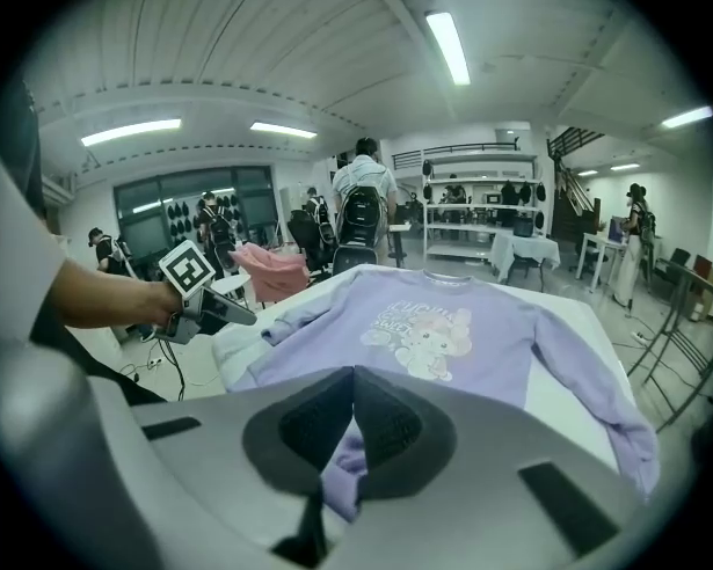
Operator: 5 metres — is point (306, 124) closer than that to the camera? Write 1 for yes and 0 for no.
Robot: 1
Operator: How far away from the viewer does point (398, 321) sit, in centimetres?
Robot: 35.1 centimetres
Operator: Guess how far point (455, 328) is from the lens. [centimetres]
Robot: 30.4 centimetres
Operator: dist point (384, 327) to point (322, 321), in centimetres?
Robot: 13.5 centimetres
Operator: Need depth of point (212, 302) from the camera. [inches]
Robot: 9.8 inches
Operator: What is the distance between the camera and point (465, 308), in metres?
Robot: 0.347 metres
